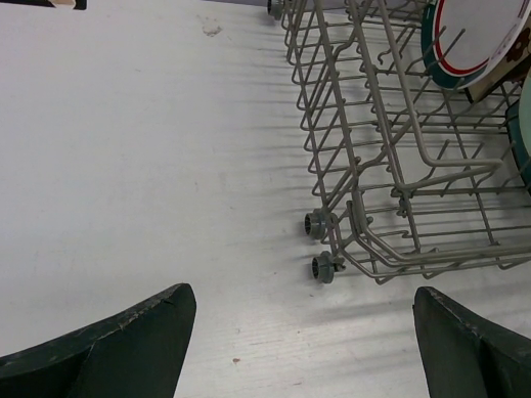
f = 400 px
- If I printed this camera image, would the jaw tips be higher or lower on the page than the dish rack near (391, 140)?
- lower
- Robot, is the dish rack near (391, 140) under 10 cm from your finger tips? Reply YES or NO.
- NO
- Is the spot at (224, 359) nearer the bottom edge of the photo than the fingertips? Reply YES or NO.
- YES
